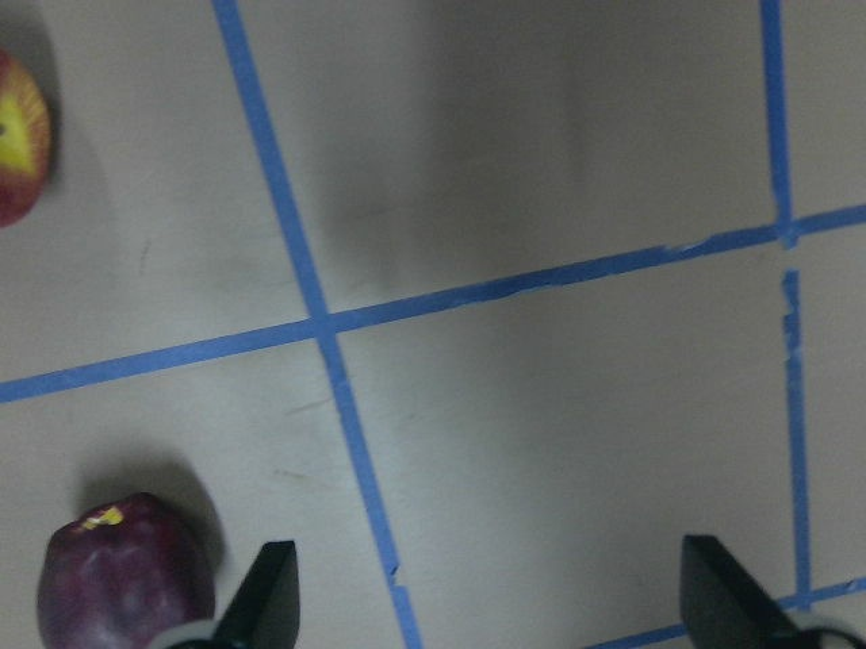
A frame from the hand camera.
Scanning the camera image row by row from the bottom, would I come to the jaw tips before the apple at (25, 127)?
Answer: Yes.
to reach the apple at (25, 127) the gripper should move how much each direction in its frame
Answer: Left: 17.3 centimetres / up: 12.5 centimetres / forward: 9.5 centimetres.
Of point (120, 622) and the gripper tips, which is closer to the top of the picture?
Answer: The gripper tips.
